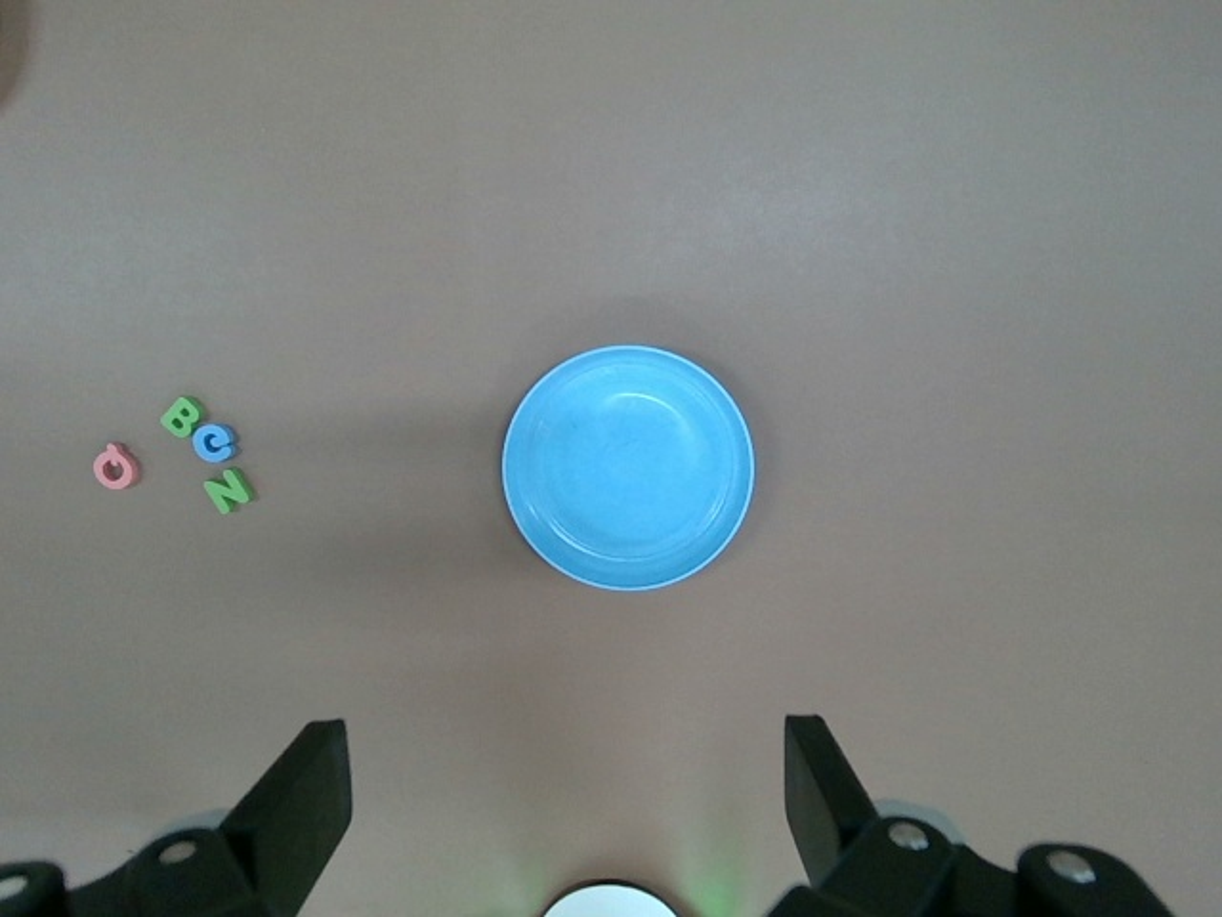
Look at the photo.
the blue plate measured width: 8 inches
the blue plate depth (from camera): 24 inches
